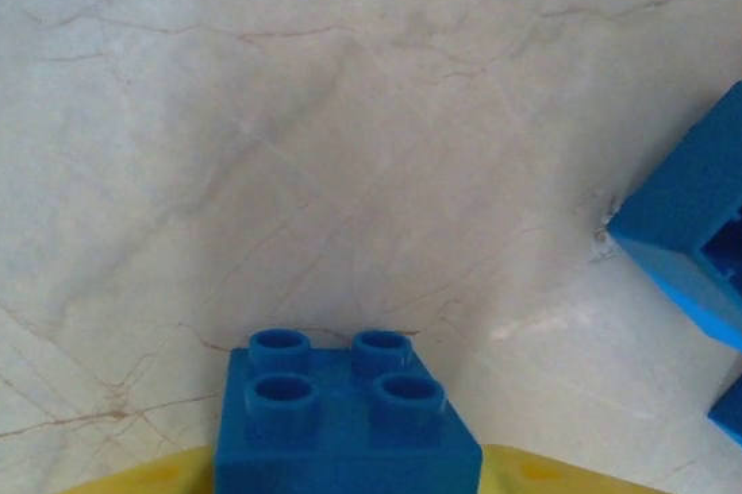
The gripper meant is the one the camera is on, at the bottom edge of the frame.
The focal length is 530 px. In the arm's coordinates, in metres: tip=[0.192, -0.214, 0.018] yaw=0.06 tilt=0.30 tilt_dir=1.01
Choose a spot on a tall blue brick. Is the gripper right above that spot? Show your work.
Tall blue brick: pixel (349, 460)
Where the gripper would land: (348, 473)
Gap right in the image ≈ -0.004 m
Gap up in the image ≈ 0.017 m
Image right, in the arm's axes = (cos(yaw), sin(yaw)) = (cos(0.06), sin(0.06)) = (0.998, 0.060)
Image up, in the arm's axes = (-sin(yaw), cos(yaw)) = (-0.060, 0.998)
Move = gap right × image right + gap up × image up = -0.004 × (0.998, 0.060) + 0.017 × (-0.060, 0.998) = (-0.005, 0.017) m
New position = tip + move = (0.192, -0.214) + (-0.005, 0.017) = (0.187, -0.197) m
Distance to move = √((-0.005)² + 0.017²) = 0.018 m
Lined up (within 0.02 m)? 0.018 < 0.02, so yes
